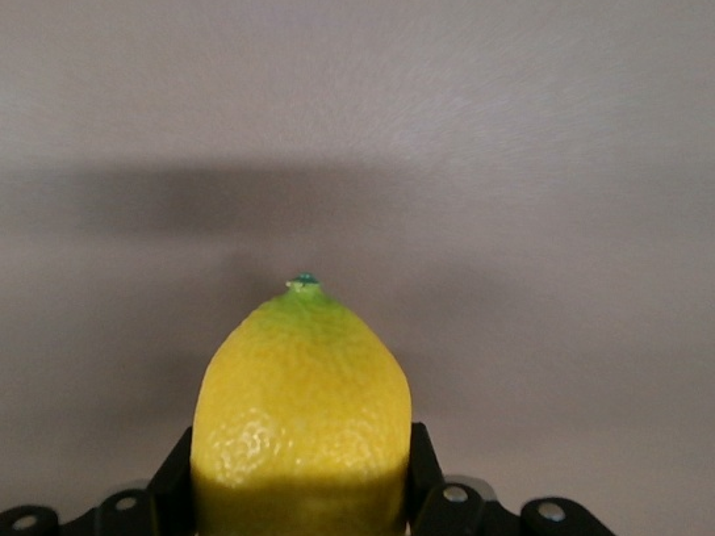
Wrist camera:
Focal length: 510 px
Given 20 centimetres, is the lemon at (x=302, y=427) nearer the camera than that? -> yes
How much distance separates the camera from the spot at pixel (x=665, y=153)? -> The depth at the spot at pixel (x=665, y=153) is 19.0 centimetres.
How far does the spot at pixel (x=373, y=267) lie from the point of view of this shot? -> The range from the camera to the spot at pixel (x=373, y=267) is 19.8 centimetres.
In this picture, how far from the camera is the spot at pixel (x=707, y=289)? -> The spot at pixel (x=707, y=289) lies at roughly 20.0 centimetres from the camera.
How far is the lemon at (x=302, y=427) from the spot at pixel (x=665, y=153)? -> Going straight from the lemon at (x=302, y=427) to the spot at pixel (x=665, y=153) covers 16.8 centimetres.
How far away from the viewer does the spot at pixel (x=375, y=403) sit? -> In this image, the depth of the spot at pixel (x=375, y=403) is roughly 11.7 centimetres.
